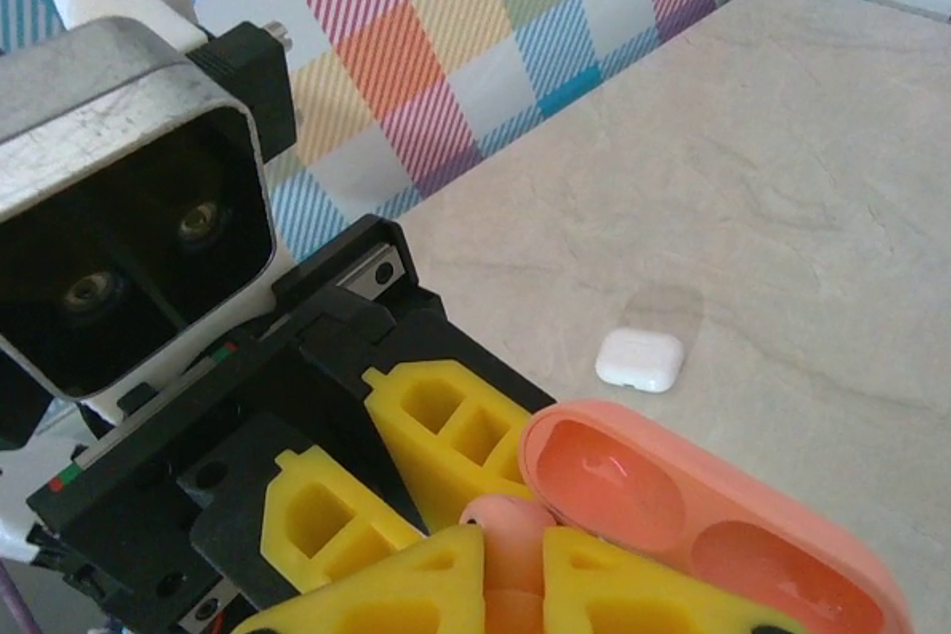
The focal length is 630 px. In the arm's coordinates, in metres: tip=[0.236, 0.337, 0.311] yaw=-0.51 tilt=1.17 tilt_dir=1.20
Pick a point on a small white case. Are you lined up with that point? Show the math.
Small white case: at (641, 358)
Where the gripper would land if lowered straight down: (514, 563)
Offset right in the picture ≈ 0.008 m
Offset up in the picture ≈ 0.231 m
Picture right, in the arm's axes = (cos(yaw), sin(yaw)) = (cos(-0.51), sin(-0.51)) = (0.873, -0.488)
Picture up, in the arm's axes = (-sin(yaw), cos(yaw)) = (0.488, 0.873)
Move = offset right * picture right + offset up * picture up = 0.008 * (0.873, -0.488) + 0.231 * (0.488, 0.873) = (0.120, 0.198) m
Goal = tip + move = (0.236, 0.337) + (0.120, 0.198) = (0.356, 0.535) m
Distance to move = sqrt(0.120^2 + 0.198^2) = 0.232 m
Lined up (within 0.02 m)? 0.232 >= 0.02, so no
